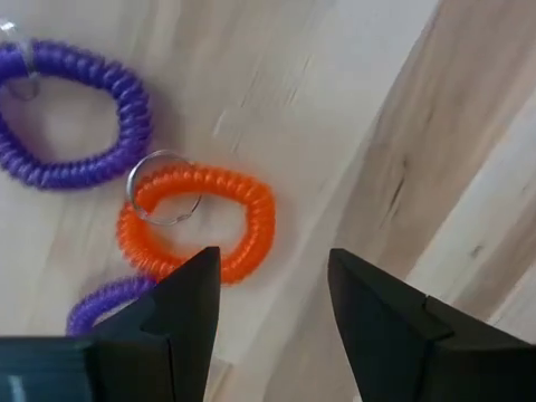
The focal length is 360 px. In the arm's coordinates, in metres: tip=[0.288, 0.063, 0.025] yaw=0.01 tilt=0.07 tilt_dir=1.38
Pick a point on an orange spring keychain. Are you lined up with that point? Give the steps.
Orange spring keychain: at (199, 223)
Spot straight below the gripper: (276, 242)
Gap right in the picture ~ -0.028 m
Gap up in the picture ~ 0.006 m
Picture right, in the arm's axes = (cos(yaw), sin(yaw)) = (cos(0.01), sin(0.01)) = (1.000, 0.010)
Picture up, in the arm's axes = (-sin(yaw), cos(yaw)) = (-0.010, 1.000)
Move = gap right * picture right + gap up * picture up = -0.028 * (1.000, 0.010) + 0.006 * (-0.010, 1.000) = (-0.028, 0.006) m
Target = tip + move = (0.288, 0.063) + (-0.028, 0.006) = (0.260, 0.069) m
Distance to move = sqrt((-0.028)**2 + 0.006**2) = 0.029 m
Lined up (within 0.02 m)? 0.029 >= 0.02, so no
